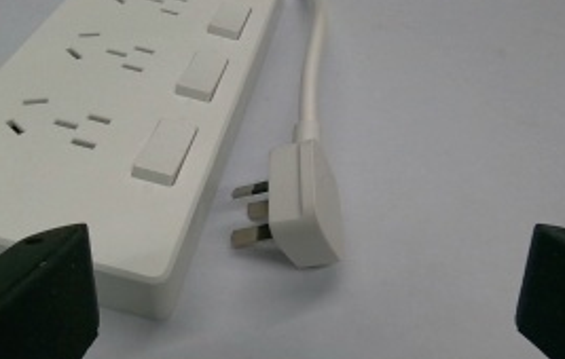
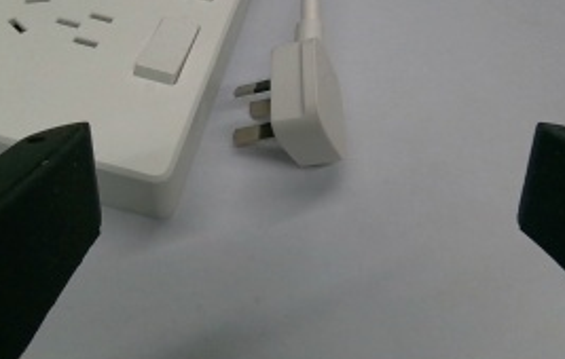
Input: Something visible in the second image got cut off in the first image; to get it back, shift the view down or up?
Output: down
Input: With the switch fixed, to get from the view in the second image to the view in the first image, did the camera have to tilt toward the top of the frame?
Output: yes
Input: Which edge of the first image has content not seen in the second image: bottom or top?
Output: top
